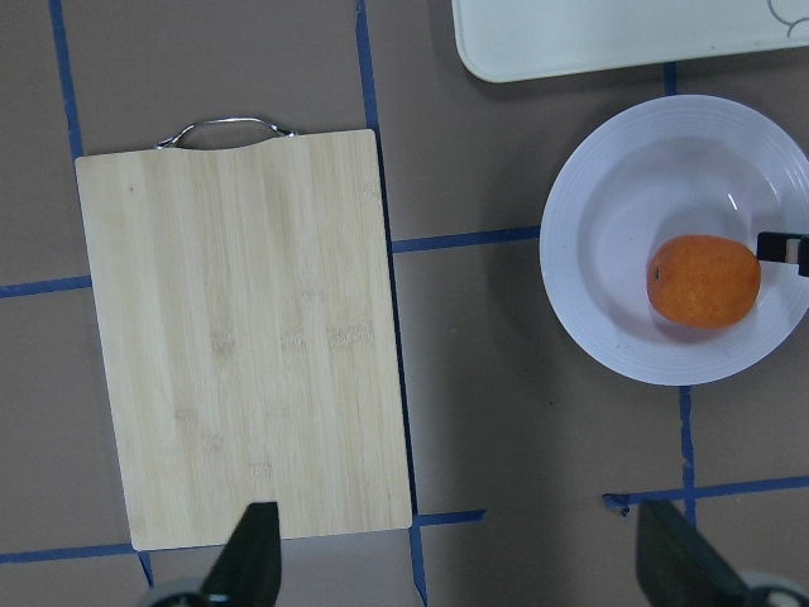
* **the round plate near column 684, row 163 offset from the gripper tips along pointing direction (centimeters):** 32.1
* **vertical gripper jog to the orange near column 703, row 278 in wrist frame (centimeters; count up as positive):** +4.7
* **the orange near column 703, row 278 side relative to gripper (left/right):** right
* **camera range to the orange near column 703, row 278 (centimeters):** 42.0
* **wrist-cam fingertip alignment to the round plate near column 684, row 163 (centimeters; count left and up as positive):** -20.3, +13.4
